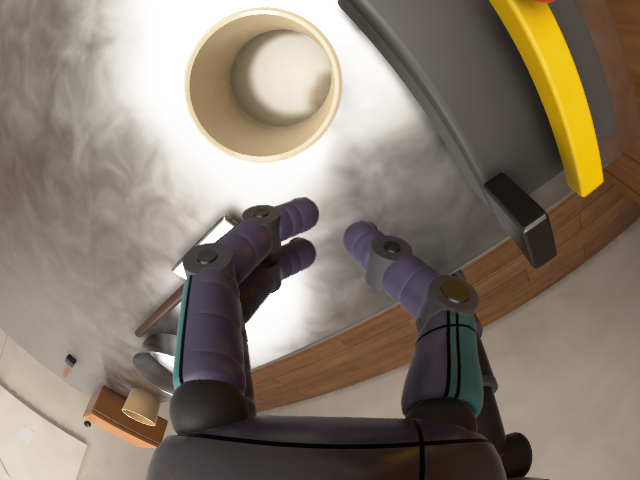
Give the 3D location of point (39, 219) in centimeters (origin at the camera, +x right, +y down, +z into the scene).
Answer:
(-41.1, -3.0, 28.6)

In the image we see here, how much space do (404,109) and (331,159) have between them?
2.92 inches

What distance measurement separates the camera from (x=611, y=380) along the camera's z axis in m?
0.83

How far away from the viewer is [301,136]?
0.17 meters

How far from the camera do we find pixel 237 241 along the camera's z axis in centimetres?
6.7

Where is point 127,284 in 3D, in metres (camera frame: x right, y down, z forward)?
(-0.271, 0.063, 0.345)

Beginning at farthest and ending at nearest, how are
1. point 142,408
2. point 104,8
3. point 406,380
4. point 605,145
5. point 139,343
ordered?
1. point 142,408
2. point 139,343
3. point 605,145
4. point 104,8
5. point 406,380

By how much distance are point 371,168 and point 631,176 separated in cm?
104.4

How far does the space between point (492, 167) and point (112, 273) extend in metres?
0.45

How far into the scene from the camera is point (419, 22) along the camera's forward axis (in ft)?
0.41

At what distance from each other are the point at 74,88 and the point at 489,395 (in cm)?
70.4

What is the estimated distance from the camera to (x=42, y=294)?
1.290ft

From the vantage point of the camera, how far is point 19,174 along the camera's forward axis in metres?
0.24

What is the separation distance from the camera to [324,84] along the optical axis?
198 millimetres

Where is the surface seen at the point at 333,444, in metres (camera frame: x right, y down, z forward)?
(0.002, 0.024, 0.029)

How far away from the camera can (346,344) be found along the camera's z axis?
5.864 ft

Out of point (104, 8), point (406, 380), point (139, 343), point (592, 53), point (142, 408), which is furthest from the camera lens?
point (142, 408)

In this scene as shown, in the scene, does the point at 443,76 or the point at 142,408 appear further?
the point at 142,408

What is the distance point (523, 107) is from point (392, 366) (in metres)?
2.10

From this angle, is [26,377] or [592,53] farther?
[26,377]

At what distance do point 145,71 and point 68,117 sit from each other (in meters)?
0.12

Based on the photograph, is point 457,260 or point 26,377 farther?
point 26,377

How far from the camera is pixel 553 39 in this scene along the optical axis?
0.09 meters
